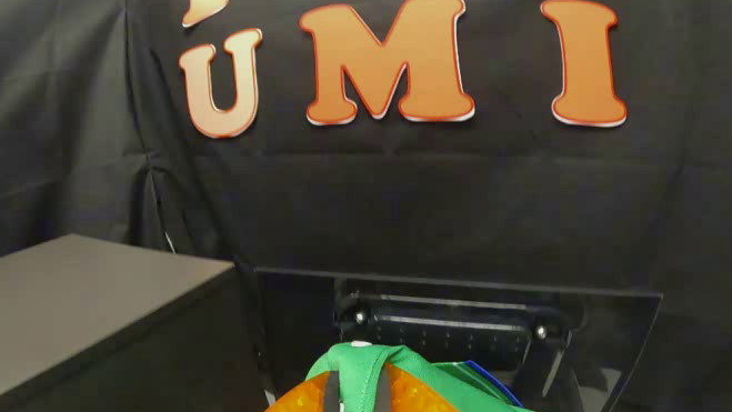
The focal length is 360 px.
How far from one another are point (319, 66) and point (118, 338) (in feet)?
2.575

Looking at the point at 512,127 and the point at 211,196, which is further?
the point at 211,196

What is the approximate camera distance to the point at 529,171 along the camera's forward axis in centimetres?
70.7

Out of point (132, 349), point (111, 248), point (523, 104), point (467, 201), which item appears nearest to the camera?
point (132, 349)

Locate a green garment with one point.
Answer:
[364,393]

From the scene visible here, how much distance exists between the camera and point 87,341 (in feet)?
0.639

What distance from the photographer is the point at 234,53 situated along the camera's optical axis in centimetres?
89.3

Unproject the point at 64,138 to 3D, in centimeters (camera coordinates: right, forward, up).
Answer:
(-96.4, 85.7, 27.1)

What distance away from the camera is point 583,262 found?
27.58 inches

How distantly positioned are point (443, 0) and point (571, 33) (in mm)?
289

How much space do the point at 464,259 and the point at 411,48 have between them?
0.555 metres

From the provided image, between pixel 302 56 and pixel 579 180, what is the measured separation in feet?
2.354

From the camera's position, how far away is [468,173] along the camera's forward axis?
2.481ft

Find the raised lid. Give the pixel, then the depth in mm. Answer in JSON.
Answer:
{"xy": [458, 310], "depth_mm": 307}

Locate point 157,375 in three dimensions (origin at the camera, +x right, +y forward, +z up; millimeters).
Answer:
(-185, 251, -171)

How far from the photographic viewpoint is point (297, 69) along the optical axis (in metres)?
0.839

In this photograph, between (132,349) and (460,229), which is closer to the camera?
(132,349)

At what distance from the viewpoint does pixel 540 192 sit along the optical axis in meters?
0.707

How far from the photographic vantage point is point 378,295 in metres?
0.328
